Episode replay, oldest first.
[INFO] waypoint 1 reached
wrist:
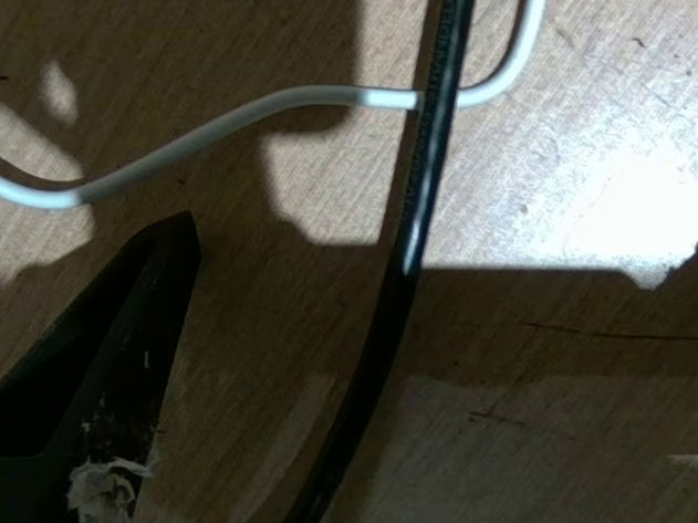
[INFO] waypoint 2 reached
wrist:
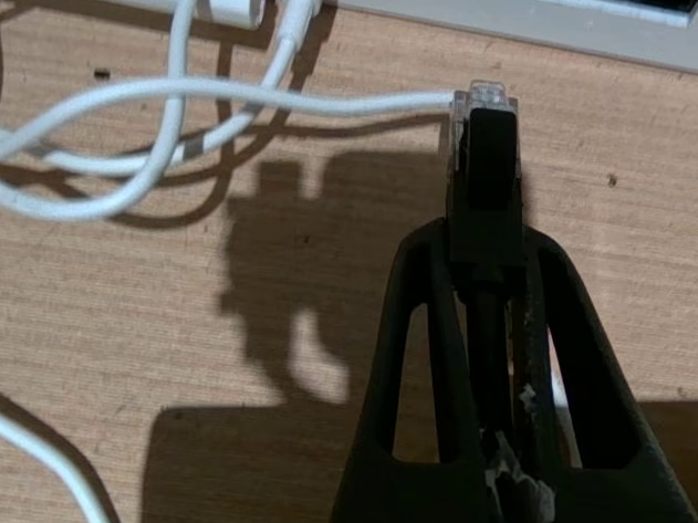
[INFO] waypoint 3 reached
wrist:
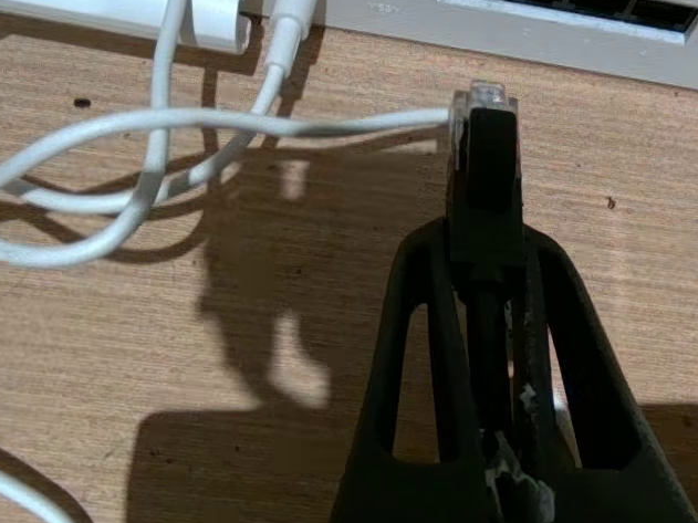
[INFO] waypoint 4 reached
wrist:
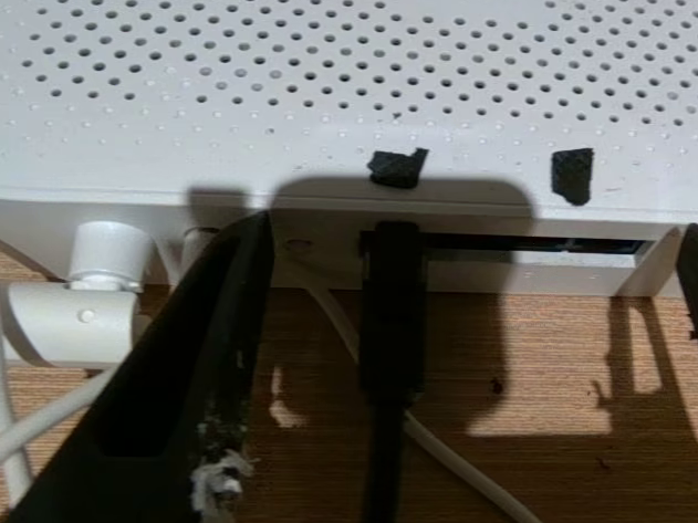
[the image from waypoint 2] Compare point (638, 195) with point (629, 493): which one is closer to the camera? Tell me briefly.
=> point (629, 493)
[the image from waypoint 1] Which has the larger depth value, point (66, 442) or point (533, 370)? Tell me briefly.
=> Looks like point (533, 370).
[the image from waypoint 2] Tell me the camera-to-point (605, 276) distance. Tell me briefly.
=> Close to 5.8 inches.
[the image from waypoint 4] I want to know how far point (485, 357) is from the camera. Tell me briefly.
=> Close to 5.9 inches.
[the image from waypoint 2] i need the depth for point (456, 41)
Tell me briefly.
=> About 6.7 inches from the camera.
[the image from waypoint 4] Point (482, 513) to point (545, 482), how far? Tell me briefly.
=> About 0.5 inches.
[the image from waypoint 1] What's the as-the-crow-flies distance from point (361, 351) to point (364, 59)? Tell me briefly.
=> 2.1 inches or so.
